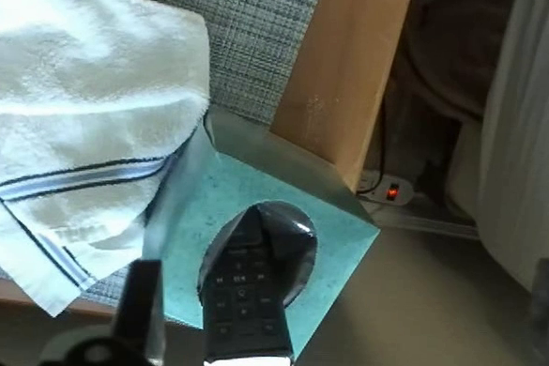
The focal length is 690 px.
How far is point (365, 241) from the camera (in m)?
0.417
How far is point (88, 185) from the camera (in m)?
0.493
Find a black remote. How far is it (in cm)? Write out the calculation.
Pixel: (246, 300)
Edges: (201, 296), (286, 289)
Apparent size = √((286 − 201)² + (296 − 289)²) = 85 px
Real size ≈ 5.3 cm
Depth = focal length × real size ÷ apparent size = 690 × 5.3 ÷ 85 = 43.0 cm
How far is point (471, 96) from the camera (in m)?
0.935
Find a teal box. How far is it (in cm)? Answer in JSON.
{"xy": [334, 250], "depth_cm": 41.7}
